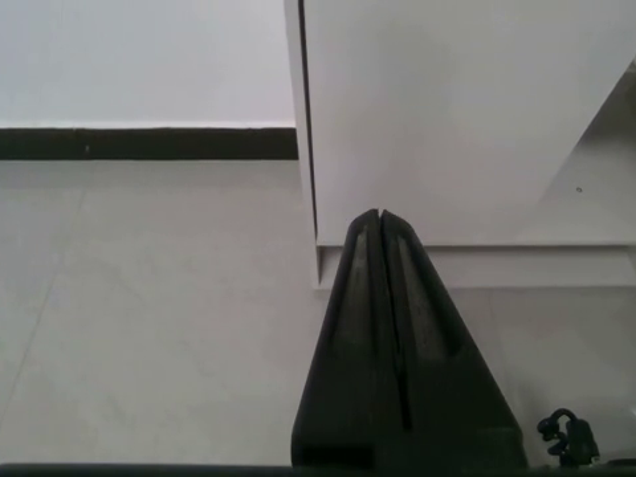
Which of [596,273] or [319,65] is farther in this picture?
[596,273]

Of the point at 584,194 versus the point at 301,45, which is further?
the point at 584,194

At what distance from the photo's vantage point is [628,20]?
0.861ft

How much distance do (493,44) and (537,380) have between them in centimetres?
41.9

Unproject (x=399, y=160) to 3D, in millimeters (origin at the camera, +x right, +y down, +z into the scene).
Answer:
(70, -67, 372)

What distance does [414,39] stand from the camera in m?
0.278

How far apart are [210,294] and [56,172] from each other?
328mm

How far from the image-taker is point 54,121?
0.644 m

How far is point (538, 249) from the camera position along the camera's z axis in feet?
1.920

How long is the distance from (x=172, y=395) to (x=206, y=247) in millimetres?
202

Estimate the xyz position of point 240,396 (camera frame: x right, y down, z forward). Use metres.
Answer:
(-0.092, 0.189, 0.523)

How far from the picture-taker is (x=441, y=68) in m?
0.296

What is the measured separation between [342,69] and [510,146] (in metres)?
0.161

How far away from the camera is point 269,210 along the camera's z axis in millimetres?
653

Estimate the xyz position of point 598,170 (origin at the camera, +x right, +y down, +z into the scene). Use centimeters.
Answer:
(34.2, -8.4, 51.1)

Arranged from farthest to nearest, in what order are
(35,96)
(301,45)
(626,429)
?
(35,96) → (626,429) → (301,45)

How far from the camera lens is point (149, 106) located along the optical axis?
62.4 cm

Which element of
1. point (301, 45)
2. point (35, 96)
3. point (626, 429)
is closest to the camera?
point (301, 45)

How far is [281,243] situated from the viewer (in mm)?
625

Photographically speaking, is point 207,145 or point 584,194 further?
point 207,145

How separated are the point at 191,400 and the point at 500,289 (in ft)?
1.390

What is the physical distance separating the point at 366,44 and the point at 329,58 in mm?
26

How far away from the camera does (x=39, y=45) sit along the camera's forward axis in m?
0.554
